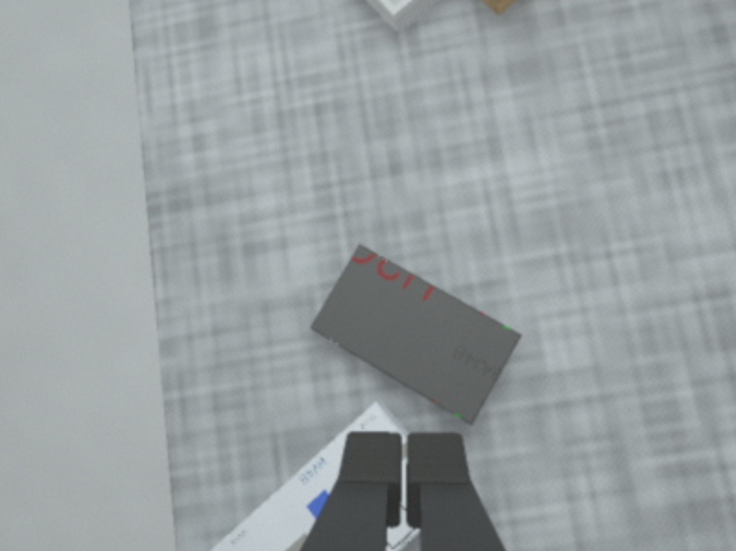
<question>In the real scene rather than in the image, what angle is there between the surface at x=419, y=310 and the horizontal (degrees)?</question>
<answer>0</answer>
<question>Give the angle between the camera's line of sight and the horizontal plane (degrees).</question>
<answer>77</answer>
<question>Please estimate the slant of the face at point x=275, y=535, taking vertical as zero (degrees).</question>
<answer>90</answer>
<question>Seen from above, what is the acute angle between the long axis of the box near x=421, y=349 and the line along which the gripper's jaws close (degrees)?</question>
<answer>30</answer>
